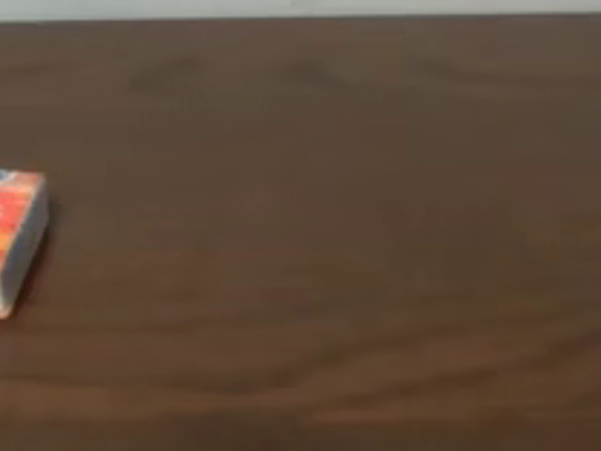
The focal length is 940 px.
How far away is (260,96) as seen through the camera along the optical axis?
52.5cm

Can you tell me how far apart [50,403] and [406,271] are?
16.1 cm

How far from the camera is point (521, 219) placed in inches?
17.52

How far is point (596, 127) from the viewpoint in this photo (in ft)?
1.715

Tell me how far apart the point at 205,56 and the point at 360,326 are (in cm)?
24.9

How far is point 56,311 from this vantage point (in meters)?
0.364

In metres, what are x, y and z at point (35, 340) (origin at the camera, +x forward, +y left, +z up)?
(0.349, 0.101, -0.044)

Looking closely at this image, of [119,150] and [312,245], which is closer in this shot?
[312,245]

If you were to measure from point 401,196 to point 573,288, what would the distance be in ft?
0.284

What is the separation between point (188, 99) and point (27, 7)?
0.154 metres

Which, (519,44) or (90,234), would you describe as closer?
(90,234)

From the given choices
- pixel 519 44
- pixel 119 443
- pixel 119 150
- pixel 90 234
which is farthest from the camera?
pixel 519 44

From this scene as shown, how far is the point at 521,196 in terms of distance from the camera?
46.1 centimetres

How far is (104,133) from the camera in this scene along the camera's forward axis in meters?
0.479

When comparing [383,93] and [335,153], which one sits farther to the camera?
[383,93]

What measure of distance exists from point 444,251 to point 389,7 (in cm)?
26.1

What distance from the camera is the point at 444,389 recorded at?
35.1 centimetres

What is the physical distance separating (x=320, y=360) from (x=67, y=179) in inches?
6.37

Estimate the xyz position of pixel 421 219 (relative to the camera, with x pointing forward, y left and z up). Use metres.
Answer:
(0.438, -0.052, 0.003)

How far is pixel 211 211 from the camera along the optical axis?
0.430m

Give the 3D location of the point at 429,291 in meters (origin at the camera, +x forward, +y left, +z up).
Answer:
(0.397, -0.050, -0.026)

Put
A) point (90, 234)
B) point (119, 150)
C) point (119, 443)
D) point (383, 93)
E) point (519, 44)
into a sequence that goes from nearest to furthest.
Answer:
1. point (119, 443)
2. point (90, 234)
3. point (119, 150)
4. point (383, 93)
5. point (519, 44)

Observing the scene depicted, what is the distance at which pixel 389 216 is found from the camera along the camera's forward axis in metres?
0.438
